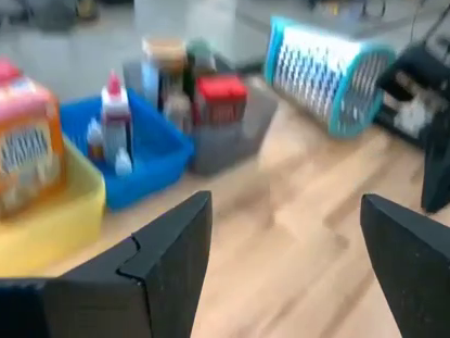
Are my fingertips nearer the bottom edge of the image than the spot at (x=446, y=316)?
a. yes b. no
b
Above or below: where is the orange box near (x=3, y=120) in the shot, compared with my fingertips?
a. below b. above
b
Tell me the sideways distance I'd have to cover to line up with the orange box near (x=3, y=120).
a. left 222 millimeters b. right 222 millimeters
a
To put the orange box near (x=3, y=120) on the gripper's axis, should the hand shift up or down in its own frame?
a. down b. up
a
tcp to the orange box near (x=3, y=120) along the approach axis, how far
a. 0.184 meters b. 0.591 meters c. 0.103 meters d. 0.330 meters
a
